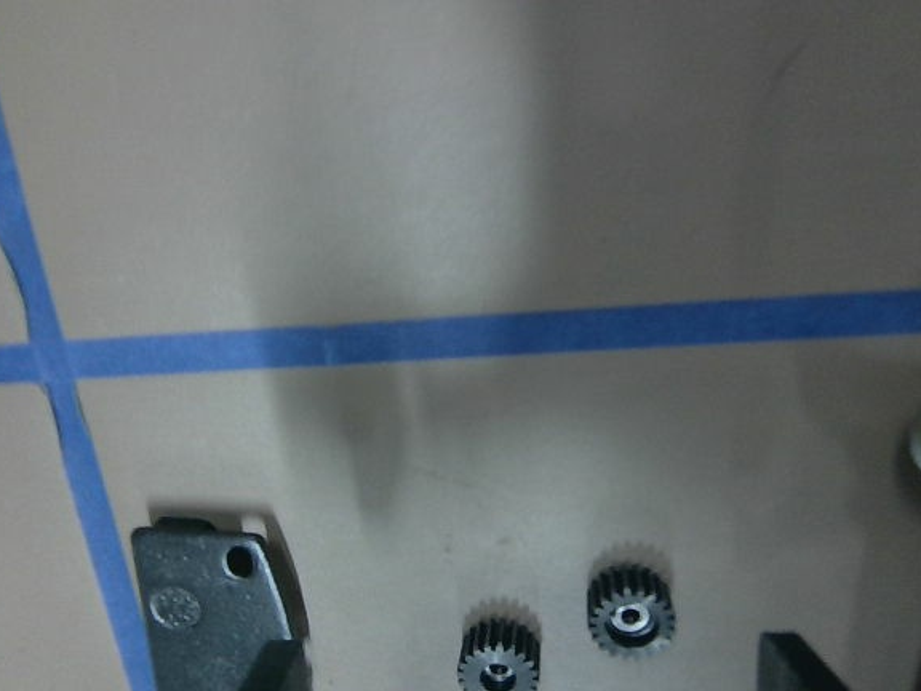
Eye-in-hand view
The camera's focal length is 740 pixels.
1. Tell me the distance from the viewpoint to the bearing gear located at (630, 615). [centimeters] Roughly is fine.
20 cm
2. How wide must the gripper open to fit around the bearing gear located at (630, 615) in centimeters? Roughly is fine.
2 cm
